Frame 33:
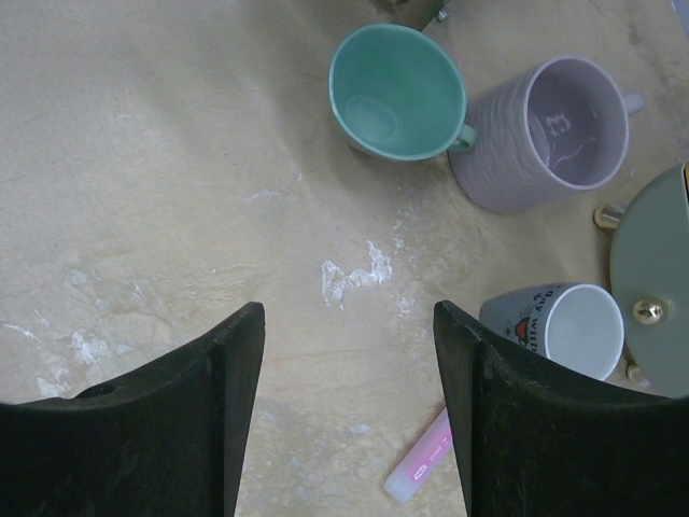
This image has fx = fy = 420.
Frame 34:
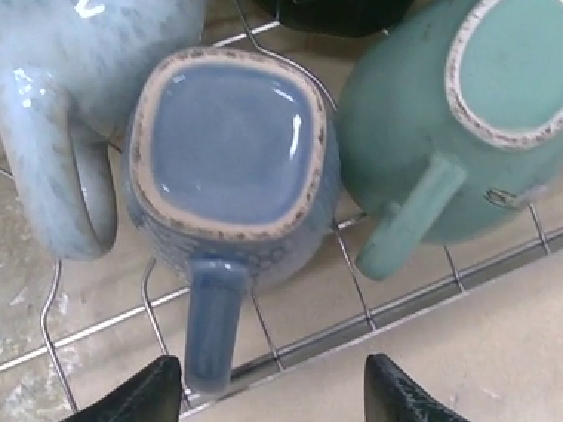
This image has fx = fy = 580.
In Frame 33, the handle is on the right.
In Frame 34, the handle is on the left.
